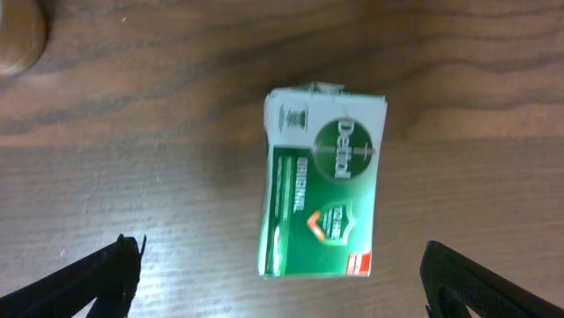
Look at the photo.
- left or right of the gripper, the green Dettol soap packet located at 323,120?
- right
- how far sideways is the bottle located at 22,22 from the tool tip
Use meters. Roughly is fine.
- 0.11 meters left
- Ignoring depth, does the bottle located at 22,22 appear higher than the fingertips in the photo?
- yes
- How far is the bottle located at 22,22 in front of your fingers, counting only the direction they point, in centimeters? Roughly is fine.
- 6 centimeters
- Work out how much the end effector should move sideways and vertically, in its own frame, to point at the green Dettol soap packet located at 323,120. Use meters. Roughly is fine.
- 0.02 meters right, 0.03 meters up
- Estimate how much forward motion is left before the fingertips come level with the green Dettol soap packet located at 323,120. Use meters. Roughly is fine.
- 0.05 meters
